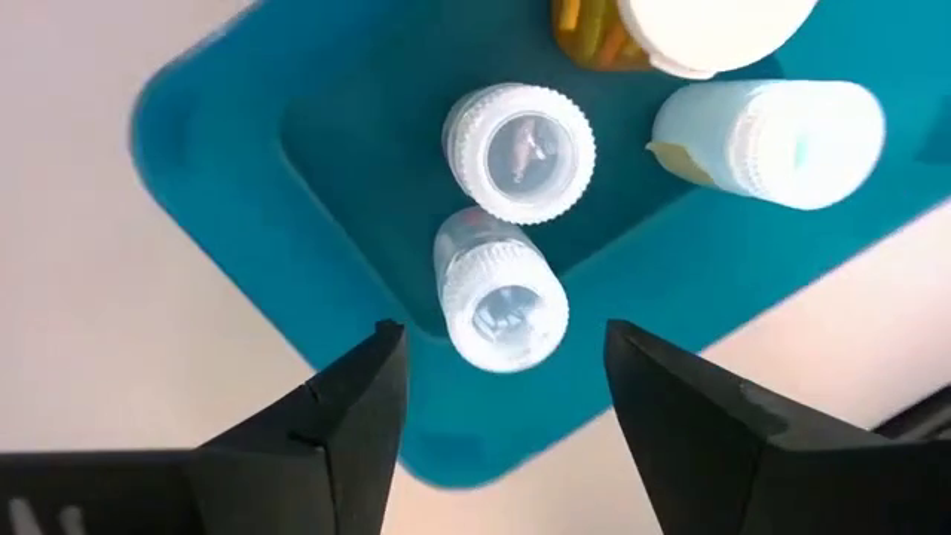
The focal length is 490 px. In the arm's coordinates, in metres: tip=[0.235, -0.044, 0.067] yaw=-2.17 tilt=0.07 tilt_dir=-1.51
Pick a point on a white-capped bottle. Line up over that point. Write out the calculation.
White-capped bottle: at (502, 303)
Spot straight below the gripper: (512, 322)
Error right in the picture ≈ -0.002 m
Error up in the picture ≈ 0.003 m
Picture right, in the arm's axes = (cos(yaw), sin(yaw)) = (cos(-2.17), sin(-2.17)) = (-0.564, -0.826)
Picture up, in the arm's axes = (-sin(yaw), cos(yaw)) = (0.826, -0.564)
Move = error right * picture right + error up * picture up = -0.002 * (-0.564, -0.826) + 0.003 * (0.826, -0.564) = (0.004, 0.000) m
New position = tip + move = (0.235, -0.044) + (0.004, 0.000) = (0.239, -0.044) m
Length of the move = sqrt(0.004^2 + 0.000^2) = 0.004 m
Lined up already (within 0.02 m)? 0.004 < 0.02, so yes
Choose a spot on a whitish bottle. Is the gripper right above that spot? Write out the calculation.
Whitish bottle: at (773, 141)
Spot straight below the gripper: (512, 322)
Error right in the picture ≈ 0.064 m
Error up in the picture ≈ 0.043 m
Picture right, in the arm's axes = (cos(yaw), sin(yaw)) = (cos(-2.17), sin(-2.17)) = (-0.564, -0.826)
Picture up, in the arm's axes = (-sin(yaw), cos(yaw)) = (0.826, -0.564)
Move = error right * picture right + error up * picture up = 0.064 * (-0.564, -0.826) + 0.043 * (0.826, -0.564) = (-0.001, -0.077) m
New position = tip + move = (0.235, -0.044) + (-0.001, -0.077) = (0.234, -0.121) m
Length of the move = sqrt((-0.001)^2 + (-0.077)^2) = 0.077 m
Lined up (within 0.02 m)? 0.077 >= 0.02, so no
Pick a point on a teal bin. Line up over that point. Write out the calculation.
Teal bin: at (223, 164)
Spot straight below the gripper: (512, 322)
Error right in the picture ≈ -0.074 m
Error up in the picture ≈ 0.037 m
Picture right, in the arm's axes = (cos(yaw), sin(yaw)) = (cos(-2.17), sin(-2.17)) = (-0.564, -0.826)
Picture up, in the arm's axes = (-sin(yaw), cos(yaw)) = (0.826, -0.564)
Move = error right * picture right + error up * picture up = -0.074 * (-0.564, -0.826) + 0.037 * (0.826, -0.564) = (0.072, 0.040) m
New position = tip + move = (0.235, -0.044) + (0.072, 0.040) = (0.307, -0.004) m
Length of the move = sqrt(0.072^2 + 0.040^2) = 0.082 m
Lined up already (within 0.02 m)? 0.082 >= 0.02, so no
